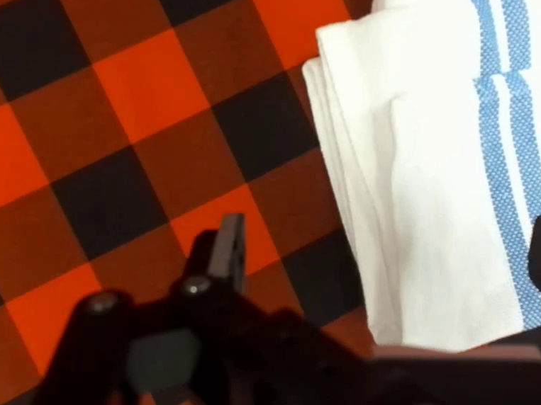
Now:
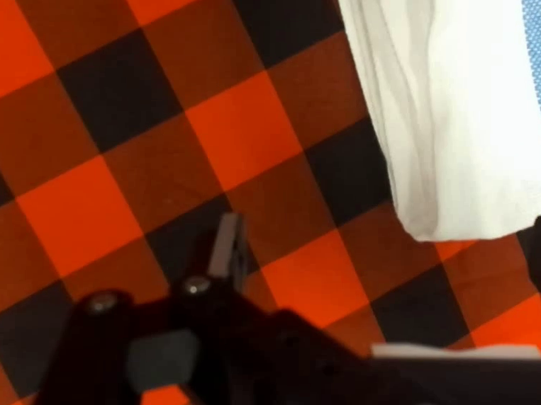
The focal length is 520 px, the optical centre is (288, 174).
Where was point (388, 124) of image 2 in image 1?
[358, 239]
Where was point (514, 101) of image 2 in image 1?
[474, 222]
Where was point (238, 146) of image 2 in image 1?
hidden
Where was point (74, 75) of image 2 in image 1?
[67, 187]
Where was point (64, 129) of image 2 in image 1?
[55, 238]
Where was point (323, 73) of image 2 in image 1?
[300, 186]
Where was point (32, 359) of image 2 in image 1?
out of view
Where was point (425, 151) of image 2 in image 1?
[392, 268]
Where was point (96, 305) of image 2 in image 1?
on the gripper
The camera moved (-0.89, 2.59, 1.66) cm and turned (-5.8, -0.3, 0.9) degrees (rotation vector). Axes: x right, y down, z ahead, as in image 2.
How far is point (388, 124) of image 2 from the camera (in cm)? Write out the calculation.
Match in image 1: (358, 239)
Lens distortion: small
With the camera's turn undone = (358, 239) rotated by (5.8, 0.3, -0.9) degrees = (361, 185)
Shift in y = 185 − 124 = 61 px
Pixels from centre = 185 − 174 = 11 px
Depth = (focal length × move down − pixels from centre × move ahead) / shift = (520 × 2.59 − 11 × 1.66) / 61 = (1346.8 − 18.26) / 61 = 1328.54 / 61 = 21.8 cm
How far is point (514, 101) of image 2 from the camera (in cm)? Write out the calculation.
Match in image 1: (474, 222)
Lens distortion: small
With the camera's turn undone = (474, 222) rotated by (5.8, 0.3, -0.9) degrees = (477, 166)
Shift in y = 166 − 101 = 65 px
Pixels from centre = 166 − 174 = -8 px
Depth = (focal length × move down − pixels from centre × move ahead) / shift = (520 × 2.59 − (-8) × 1.66) / 65 = (1346.8 − (-13.28)) / 65 = 1360.08 / 65 = 20.9 cm
